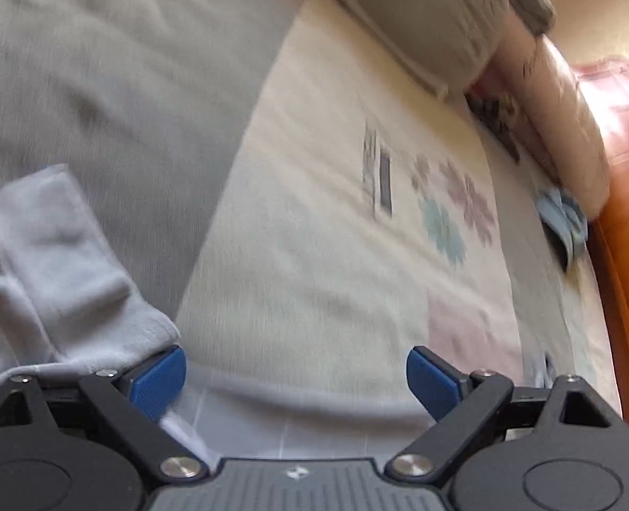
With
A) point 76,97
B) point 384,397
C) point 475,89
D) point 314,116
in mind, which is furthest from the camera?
point 475,89

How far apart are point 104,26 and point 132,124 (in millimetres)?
81

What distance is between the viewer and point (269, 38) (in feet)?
0.950

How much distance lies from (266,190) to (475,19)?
51.8 centimetres

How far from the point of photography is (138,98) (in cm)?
18.1

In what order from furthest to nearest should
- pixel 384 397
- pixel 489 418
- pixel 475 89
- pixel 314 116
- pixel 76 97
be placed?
pixel 475 89
pixel 314 116
pixel 384 397
pixel 76 97
pixel 489 418

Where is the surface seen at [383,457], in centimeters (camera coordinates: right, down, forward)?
(3.8, 10.8, 19.0)

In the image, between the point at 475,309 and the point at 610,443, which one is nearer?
the point at 610,443

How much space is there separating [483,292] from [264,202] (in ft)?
0.829

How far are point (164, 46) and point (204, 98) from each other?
0.155ft

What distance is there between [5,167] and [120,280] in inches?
3.03

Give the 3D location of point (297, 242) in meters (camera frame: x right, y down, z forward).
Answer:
(-0.009, -0.007, 0.215)

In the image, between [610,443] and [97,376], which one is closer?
[610,443]

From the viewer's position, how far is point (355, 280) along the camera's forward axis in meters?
0.236

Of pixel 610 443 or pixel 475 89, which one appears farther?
pixel 475 89

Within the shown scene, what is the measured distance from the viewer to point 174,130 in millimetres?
188

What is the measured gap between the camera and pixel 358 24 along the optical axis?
0.446m

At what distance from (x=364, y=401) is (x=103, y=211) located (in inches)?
6.21

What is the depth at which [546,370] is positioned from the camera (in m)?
0.377

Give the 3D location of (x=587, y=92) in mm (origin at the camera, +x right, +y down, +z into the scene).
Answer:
(1185, -701, 1293)

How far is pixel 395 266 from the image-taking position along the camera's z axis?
272 mm

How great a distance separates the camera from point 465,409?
79mm

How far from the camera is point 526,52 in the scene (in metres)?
0.652
